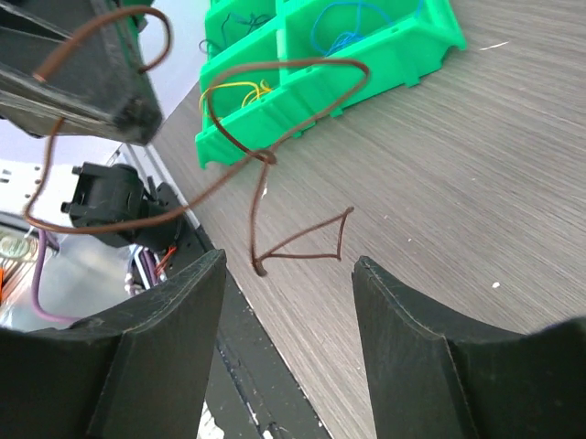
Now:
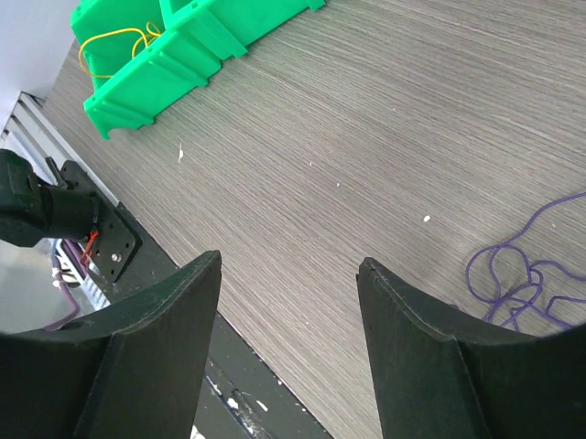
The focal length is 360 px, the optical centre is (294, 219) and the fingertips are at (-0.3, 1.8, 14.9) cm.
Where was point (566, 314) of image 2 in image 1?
out of view
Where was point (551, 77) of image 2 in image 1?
out of view
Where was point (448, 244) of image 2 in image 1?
[516, 313]
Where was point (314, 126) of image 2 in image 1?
[394, 185]
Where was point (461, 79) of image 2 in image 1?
[544, 160]
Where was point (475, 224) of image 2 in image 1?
[548, 298]
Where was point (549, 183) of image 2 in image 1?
out of view
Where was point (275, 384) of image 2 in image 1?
[315, 425]
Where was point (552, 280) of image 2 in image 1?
out of view
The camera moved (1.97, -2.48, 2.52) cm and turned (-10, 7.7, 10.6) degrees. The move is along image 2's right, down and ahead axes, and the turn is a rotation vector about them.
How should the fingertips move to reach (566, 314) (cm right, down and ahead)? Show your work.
Match in image 1: out of view, so can't triangulate
Estimated depth ≈ 23.0 cm
Right of the camera ≈ 17.6 cm
Down from the camera ≈ 6.2 cm
From the fingertips = (right, down, depth) - fingertips = (17.6, 6.2, 23.0) - (-0.3, 1.8, 14.9) = (17.9, 4.4, 8.1) cm
Would the fingertips close on that exact spot? no
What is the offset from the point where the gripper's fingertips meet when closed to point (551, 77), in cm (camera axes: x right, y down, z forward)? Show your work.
Match in image 1: out of view, so can't triangulate
Estimated depth ≈ 24.8 cm
Right of the camera ≈ 18.0 cm
Down from the camera ≈ -9.9 cm
From the fingertips = (right, down, depth) - fingertips = (18.0, -9.9, 24.8) - (-0.3, 1.8, 14.9) = (18.3, -11.7, 9.9) cm
Would the fingertips close on that exact spot? no
